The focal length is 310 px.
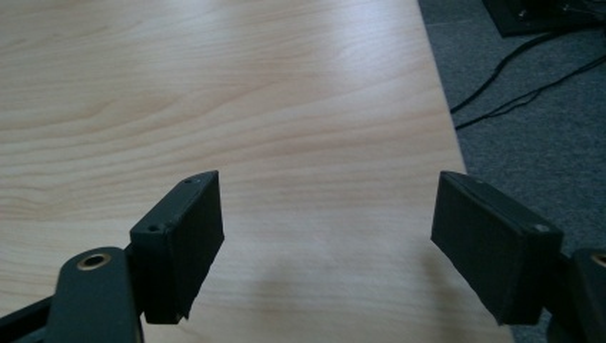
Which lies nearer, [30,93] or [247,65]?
[247,65]

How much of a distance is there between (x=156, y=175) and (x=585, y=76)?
52.16 inches

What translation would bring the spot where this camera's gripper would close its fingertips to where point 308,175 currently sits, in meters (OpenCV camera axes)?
(-0.006, -0.007, 0.032)

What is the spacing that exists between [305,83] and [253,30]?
0.073m

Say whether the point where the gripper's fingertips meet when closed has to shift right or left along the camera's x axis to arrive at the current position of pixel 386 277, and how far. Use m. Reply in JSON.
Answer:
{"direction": "right", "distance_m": 0.022}

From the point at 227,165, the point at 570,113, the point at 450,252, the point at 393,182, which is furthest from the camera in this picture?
the point at 570,113

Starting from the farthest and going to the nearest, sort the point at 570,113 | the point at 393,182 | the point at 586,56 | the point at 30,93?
the point at 586,56 > the point at 570,113 > the point at 30,93 > the point at 393,182

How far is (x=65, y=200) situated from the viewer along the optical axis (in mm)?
161

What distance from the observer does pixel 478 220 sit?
77 mm

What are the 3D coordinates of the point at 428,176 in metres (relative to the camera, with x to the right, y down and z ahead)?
(0.054, 0.002, 0.133)

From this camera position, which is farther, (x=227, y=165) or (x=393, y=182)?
(x=227, y=165)

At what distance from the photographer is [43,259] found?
0.472 ft

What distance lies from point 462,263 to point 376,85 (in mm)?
111

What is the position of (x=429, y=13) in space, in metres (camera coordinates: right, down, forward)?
(0.542, -0.674, 1.306)

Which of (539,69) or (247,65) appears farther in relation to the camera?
(539,69)

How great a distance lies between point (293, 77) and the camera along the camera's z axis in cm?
18.3

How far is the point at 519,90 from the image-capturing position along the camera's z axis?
100.6 cm

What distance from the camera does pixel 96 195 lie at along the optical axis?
16.0 centimetres

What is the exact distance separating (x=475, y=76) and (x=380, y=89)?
1104 millimetres

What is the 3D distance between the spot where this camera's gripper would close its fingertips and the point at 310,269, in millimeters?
31

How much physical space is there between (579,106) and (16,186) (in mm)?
1277

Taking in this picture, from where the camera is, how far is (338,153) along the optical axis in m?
0.148

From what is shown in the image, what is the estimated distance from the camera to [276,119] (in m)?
0.167

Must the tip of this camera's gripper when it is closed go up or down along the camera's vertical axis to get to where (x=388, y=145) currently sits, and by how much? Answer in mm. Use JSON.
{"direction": "up", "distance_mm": 21}

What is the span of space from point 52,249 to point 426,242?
0.169 m

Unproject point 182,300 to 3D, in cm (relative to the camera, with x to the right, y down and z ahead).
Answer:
(-2.7, 2.9, 7.0)

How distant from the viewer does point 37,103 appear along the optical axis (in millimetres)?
217
